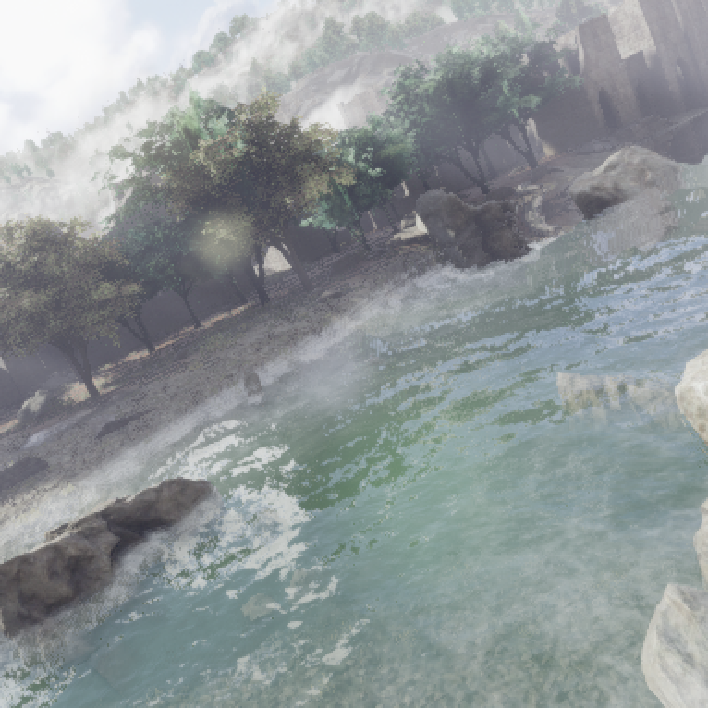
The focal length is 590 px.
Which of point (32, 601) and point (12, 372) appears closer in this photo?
point (32, 601)

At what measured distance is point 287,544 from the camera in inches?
517

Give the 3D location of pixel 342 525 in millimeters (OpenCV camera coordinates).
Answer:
(-334, 3649, 13236)

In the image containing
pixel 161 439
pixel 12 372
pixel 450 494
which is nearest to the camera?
pixel 450 494

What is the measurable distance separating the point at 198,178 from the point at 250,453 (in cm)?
1841

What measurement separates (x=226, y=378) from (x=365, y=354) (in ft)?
18.9

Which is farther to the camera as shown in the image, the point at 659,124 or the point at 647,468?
the point at 659,124

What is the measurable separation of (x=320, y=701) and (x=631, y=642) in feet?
13.7

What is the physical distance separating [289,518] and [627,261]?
684 inches

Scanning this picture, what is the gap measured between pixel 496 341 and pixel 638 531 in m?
11.3

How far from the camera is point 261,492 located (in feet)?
51.5

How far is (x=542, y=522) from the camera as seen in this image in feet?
37.1

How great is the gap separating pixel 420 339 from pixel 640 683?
52.8 feet

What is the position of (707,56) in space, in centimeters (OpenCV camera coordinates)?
(3453, -2982, 6185)

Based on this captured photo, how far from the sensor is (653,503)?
10900 millimetres

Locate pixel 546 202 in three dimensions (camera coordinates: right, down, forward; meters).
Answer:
(13.03, -10.69, 42.57)

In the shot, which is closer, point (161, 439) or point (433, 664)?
point (433, 664)

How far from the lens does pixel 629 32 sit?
58.7 m

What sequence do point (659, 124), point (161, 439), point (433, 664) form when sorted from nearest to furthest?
point (433, 664) < point (161, 439) < point (659, 124)

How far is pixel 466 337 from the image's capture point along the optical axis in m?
22.4

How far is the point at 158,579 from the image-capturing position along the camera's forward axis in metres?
12.7

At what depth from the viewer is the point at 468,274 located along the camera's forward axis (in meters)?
30.7

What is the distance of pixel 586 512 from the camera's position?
11165 millimetres
